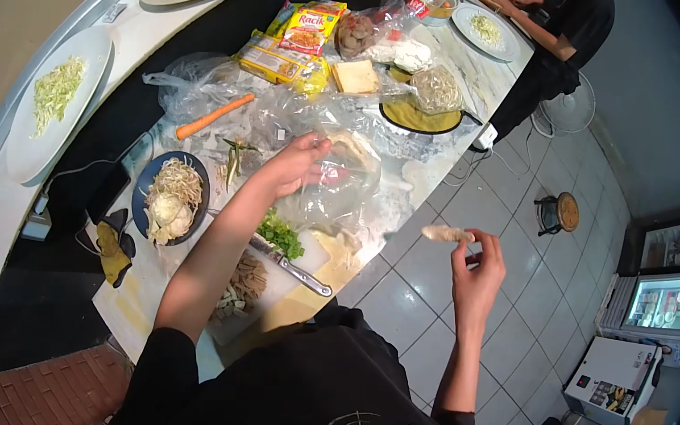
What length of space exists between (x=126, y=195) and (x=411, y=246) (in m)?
1.294

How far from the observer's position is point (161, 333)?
0.256m

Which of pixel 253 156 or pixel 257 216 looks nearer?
pixel 257 216

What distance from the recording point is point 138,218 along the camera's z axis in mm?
467

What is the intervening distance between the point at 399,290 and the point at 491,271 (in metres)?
1.120

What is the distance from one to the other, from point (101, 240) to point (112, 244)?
47mm

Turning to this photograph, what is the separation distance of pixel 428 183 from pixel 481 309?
0.314 metres

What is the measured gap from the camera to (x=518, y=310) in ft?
4.653

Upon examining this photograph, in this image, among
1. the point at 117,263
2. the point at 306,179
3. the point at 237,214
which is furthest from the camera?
the point at 117,263

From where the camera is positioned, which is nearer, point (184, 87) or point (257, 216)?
point (257, 216)

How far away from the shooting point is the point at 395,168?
1.879 feet

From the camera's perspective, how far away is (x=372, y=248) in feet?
1.782

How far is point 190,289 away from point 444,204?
1414 mm

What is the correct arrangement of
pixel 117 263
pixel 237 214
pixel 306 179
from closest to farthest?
pixel 237 214
pixel 306 179
pixel 117 263

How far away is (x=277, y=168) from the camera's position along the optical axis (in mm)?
355

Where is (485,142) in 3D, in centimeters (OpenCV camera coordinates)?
(47.1, -22.2, 77.2)

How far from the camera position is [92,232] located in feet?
1.562

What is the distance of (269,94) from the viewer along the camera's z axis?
567 mm

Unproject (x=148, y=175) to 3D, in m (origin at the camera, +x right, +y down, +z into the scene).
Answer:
(-0.407, -0.084, 0.484)

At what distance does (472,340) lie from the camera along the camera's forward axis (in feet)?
1.057

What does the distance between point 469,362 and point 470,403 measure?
0.086 m

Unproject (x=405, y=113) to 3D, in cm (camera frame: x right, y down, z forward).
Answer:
(15.1, -22.1, 58.3)
